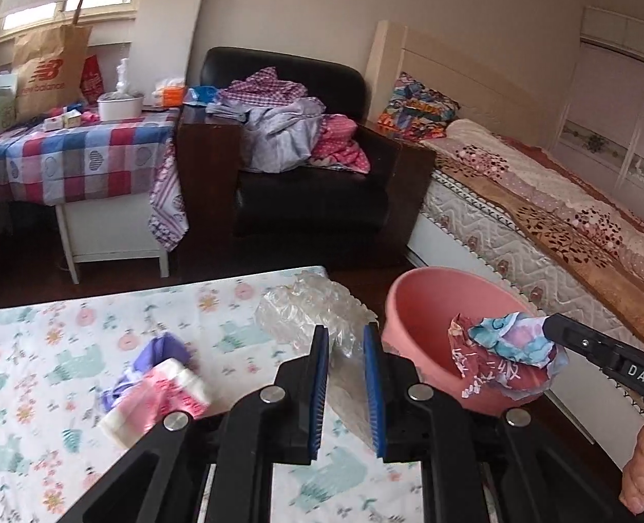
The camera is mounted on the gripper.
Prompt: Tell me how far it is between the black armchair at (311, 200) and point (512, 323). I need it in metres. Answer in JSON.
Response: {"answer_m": 0.852}

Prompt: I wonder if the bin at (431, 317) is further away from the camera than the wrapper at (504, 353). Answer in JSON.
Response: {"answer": true}

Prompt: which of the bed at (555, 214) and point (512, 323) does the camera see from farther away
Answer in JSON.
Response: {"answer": "bed at (555, 214)"}

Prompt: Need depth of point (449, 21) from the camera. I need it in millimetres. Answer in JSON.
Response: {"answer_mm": 1421}

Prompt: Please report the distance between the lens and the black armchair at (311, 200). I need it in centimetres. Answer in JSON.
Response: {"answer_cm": 100.9}

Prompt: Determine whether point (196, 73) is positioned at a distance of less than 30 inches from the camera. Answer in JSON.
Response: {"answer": false}

